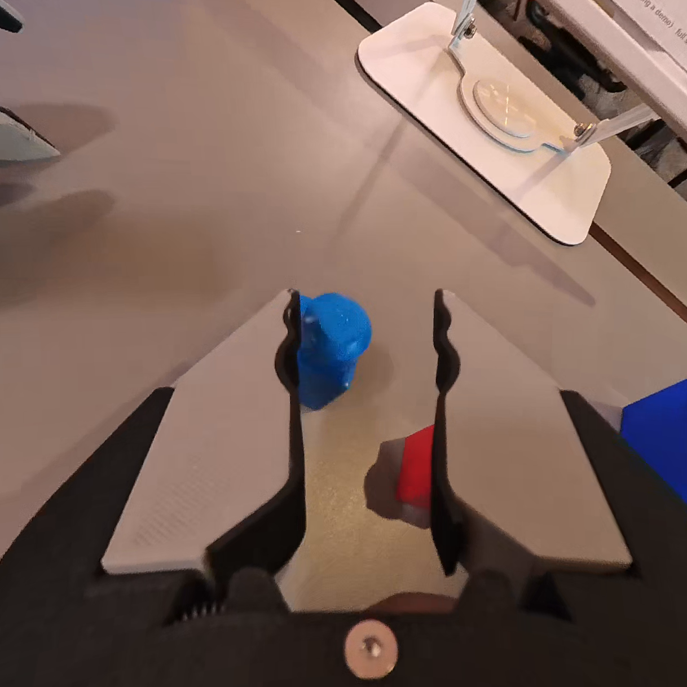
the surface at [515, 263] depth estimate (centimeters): 30.7
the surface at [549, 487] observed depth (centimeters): 7.1
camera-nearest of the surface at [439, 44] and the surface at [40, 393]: surface at [40, 393]
